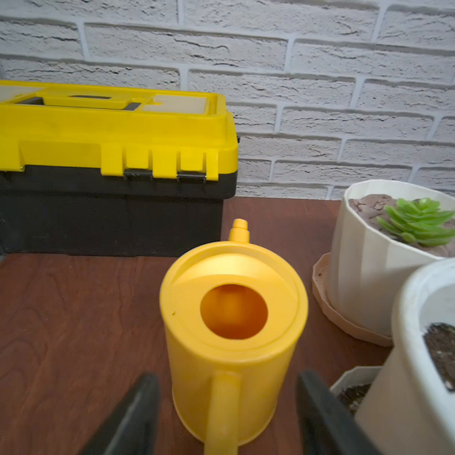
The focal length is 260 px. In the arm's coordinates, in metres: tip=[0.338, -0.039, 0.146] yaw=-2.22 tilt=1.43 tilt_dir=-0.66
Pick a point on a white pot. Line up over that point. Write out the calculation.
White pot: at (373, 262)
Where the gripper would land: below the picture
Offset right in the picture ≈ 0.128 m
Offset up in the picture ≈ 0.118 m
Picture right, in the arm's axes = (cos(yaw), sin(yaw)) = (cos(-2.22), sin(-2.22)) = (-0.605, -0.797)
Picture up, in the arm's axes = (-sin(yaw), cos(yaw)) = (0.797, -0.605)
Move = offset right × picture right + offset up × picture up = 0.128 × (-0.605, -0.797) + 0.118 × (0.797, -0.605) = (0.017, -0.173) m
Goal = tip + move = (0.338, -0.039) + (0.017, -0.173) = (0.355, -0.212) m
Distance to move = √(0.017² + (-0.173)²) = 0.174 m
Lined up to begin with (within 0.02 m)? 0.174 ≥ 0.02, so no
